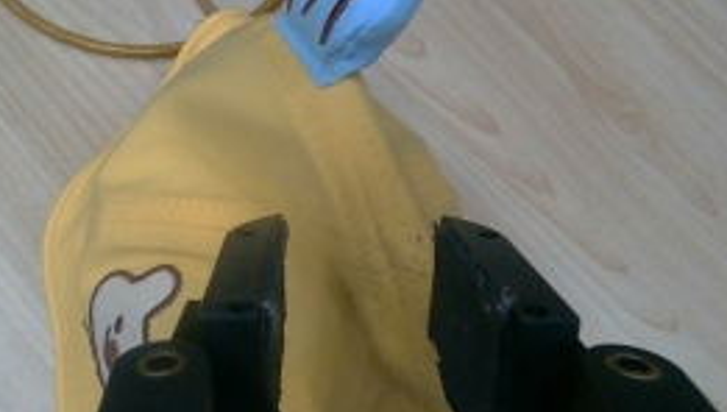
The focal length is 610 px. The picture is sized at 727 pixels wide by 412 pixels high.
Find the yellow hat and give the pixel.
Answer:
(171,187)

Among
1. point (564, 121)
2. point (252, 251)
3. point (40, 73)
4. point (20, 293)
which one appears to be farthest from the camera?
point (564, 121)

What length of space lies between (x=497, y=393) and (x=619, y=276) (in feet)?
0.748

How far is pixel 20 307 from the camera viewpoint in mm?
219

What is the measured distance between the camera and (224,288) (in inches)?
3.10

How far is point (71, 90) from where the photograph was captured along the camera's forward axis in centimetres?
24.9

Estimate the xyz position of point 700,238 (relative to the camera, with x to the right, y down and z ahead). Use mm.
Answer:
(156, 16, 298)

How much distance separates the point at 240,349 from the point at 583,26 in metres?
0.297

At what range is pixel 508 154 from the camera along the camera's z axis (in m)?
0.288

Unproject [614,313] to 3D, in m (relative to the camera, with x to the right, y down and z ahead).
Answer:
(0.109, 0.048, 0.276)

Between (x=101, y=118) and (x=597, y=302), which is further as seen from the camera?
(x=597, y=302)

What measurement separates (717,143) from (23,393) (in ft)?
1.090

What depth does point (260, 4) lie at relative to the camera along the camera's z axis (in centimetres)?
28.1

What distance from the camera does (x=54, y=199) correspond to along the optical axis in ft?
0.769

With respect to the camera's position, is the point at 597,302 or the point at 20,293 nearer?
the point at 20,293

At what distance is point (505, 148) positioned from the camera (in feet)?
0.946

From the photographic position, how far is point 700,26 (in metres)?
0.337

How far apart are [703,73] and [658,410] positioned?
0.311 m
